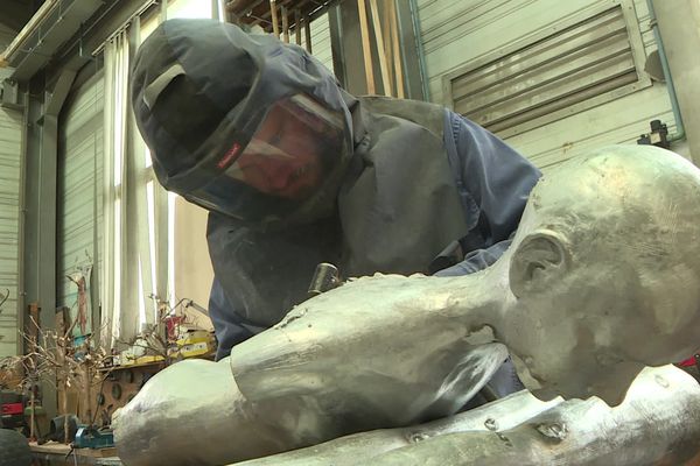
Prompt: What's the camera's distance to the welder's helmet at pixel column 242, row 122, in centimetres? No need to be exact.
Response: 139 centimetres

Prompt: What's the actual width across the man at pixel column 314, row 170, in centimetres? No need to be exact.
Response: 46 centimetres

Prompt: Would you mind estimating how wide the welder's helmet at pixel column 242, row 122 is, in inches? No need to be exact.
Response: 11 inches

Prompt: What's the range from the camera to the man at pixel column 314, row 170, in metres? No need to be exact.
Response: 1.48 metres

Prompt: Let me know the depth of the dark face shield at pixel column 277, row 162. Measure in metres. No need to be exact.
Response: 1.46 metres

